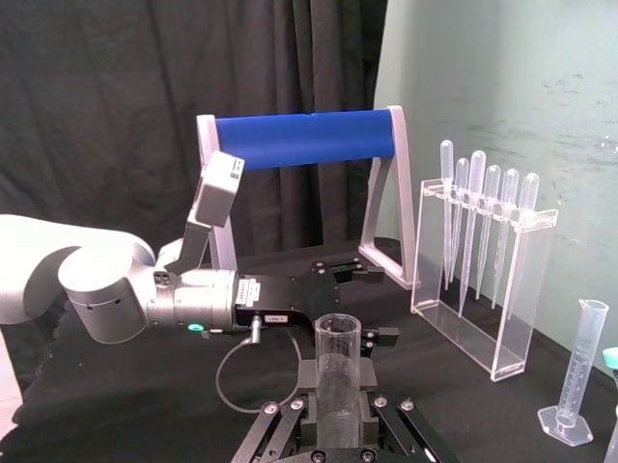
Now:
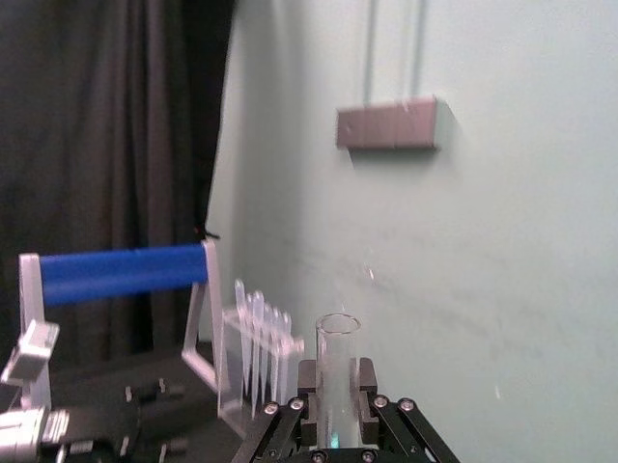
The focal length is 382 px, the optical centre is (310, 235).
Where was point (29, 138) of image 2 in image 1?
[196, 31]
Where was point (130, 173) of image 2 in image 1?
[293, 55]
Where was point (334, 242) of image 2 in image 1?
[553, 112]
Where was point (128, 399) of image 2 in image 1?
[322, 274]
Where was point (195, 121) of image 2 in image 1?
out of view
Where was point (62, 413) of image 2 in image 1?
[252, 280]
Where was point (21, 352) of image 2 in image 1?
[205, 183]
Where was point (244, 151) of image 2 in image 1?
[416, 22]
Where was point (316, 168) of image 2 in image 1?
[527, 10]
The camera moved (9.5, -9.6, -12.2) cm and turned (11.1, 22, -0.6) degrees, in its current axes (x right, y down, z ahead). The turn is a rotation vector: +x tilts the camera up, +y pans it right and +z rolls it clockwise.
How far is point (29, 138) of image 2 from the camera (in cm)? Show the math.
Match in image 1: (196, 31)
Lens distortion: small
Without the rotation = (196, 31) rotated by (-11.1, -22, 0.6) degrees = (28, 85)
Shift in y = 85 − 138 = -53 px
Pixels from centre = 85 − 235 = -150 px
Depth = (focal length × move down − pixels from centre × move ahead) ÷ shift = (382 × (-9.6) − (-150) × (-12.2)) ÷ (-53) = (-3667.2 − 1830) ÷ (-53) = -5497.2 ÷ (-53) = 103.7 cm
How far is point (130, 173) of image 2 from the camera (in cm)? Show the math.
Match in image 1: (293, 55)
Lens distortion: small
Without the rotation = (293, 55) rotated by (-11.1, -22, 0.6) degrees = (144, 127)
Shift in y = 127 − 173 = -46 px
Pixels from centre = 127 − 235 = -108 px
Depth = (focal length × move down − pixels from centre × move ahead) ÷ shift = (382 × (-9.6) − (-108) × (-12.2)) ÷ (-46) = (-3667.2 − 1317.6) ÷ (-46) = -4984.8 ÷ (-46) = 108.4 cm
